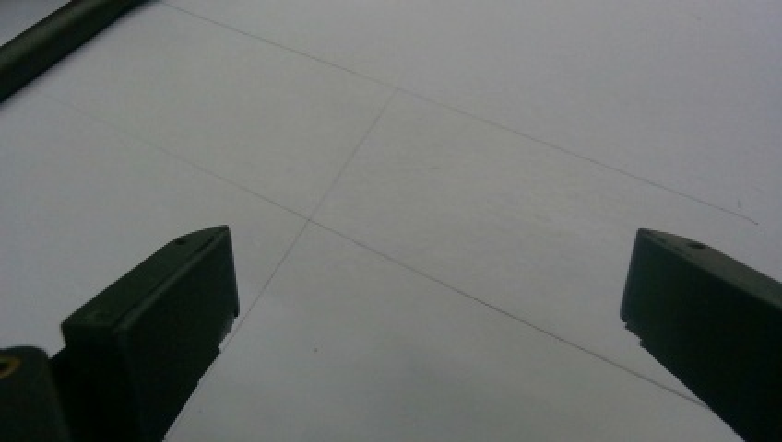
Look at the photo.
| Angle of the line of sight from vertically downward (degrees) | 25 degrees |
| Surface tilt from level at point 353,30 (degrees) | 0 degrees |
